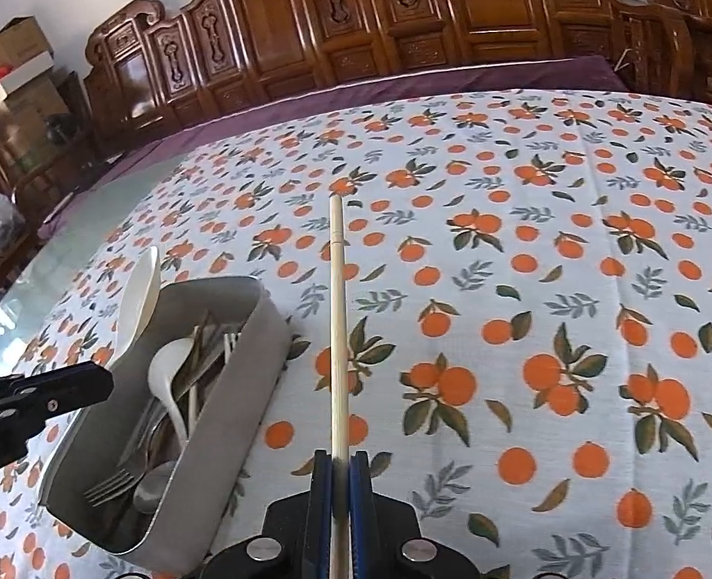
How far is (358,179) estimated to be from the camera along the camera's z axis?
1.580 feet

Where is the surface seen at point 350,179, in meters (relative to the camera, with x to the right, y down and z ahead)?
(-0.006, -0.128, 0.487)

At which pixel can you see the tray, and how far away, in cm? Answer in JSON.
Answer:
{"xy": [231, 406], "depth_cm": 24.6}

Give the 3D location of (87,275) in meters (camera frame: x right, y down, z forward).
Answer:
(-0.408, -0.036, 0.567)

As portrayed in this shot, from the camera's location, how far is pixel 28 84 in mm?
1407

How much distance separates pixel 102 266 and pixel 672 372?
0.69m

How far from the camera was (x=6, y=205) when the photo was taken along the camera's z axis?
1452 millimetres

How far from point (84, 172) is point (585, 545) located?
2151mm

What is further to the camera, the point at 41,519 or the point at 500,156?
the point at 500,156

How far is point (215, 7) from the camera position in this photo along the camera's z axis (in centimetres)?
125.5

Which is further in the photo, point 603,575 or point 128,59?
point 128,59

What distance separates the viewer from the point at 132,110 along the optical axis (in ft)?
5.34

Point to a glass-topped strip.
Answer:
(65, 267)

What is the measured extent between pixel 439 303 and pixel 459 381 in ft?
0.23

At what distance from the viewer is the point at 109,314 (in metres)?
0.46

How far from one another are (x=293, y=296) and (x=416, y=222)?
13.0 centimetres

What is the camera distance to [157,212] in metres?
0.64

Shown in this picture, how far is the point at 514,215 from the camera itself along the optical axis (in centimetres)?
35.7

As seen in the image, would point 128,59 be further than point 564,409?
Yes

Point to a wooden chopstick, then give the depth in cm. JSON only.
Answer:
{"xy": [337, 323], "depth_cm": 15.0}
